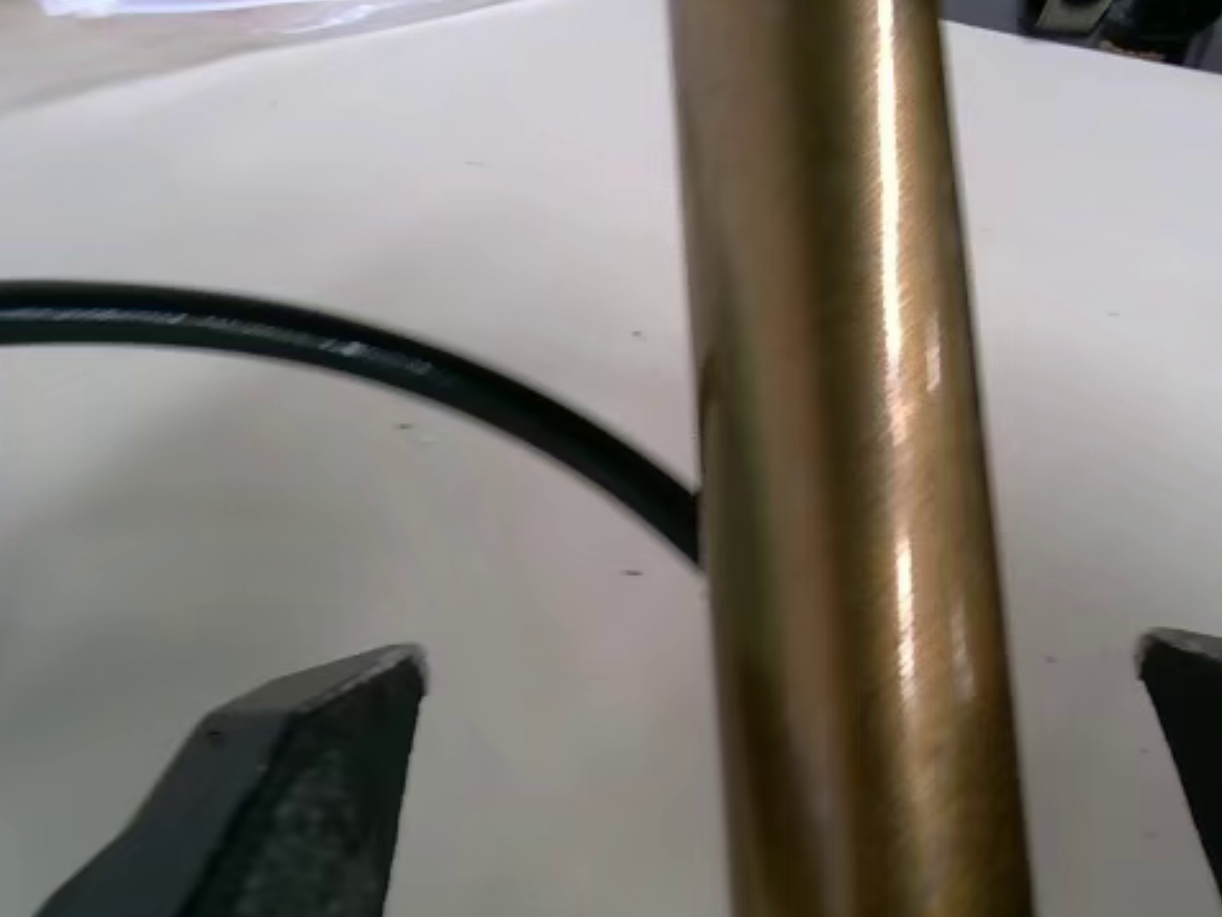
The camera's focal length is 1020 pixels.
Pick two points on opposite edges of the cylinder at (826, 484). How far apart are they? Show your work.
Actual size ≈ 2.2 cm
Edges: (703, 493), (987, 474)
Size in pixels = sqrt((987 - 703)^2 + (493 - 474)^2) = 285 px
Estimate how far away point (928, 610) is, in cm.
7.4
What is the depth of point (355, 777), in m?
0.080
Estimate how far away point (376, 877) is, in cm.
8.4
